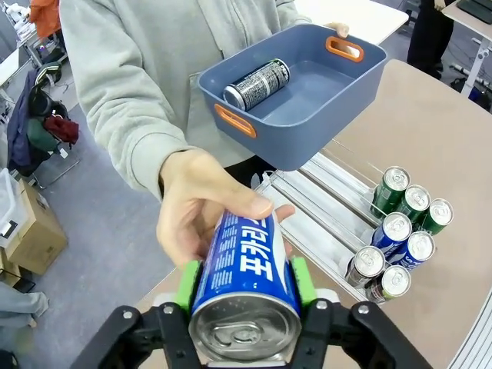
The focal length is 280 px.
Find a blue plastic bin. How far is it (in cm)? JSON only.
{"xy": [274, 132], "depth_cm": 32.9}
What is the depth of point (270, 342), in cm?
10.8
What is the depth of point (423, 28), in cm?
153.8
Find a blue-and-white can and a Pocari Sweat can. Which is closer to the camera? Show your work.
Blue-and-white can: pixel (393, 231), depth ≈ 40.3 cm
Pocari Sweat can: pixel (247, 305), depth ≈ 10.2 cm
Depths: 10.2 < 40.3
Closer: Pocari Sweat can
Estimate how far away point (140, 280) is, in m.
1.476
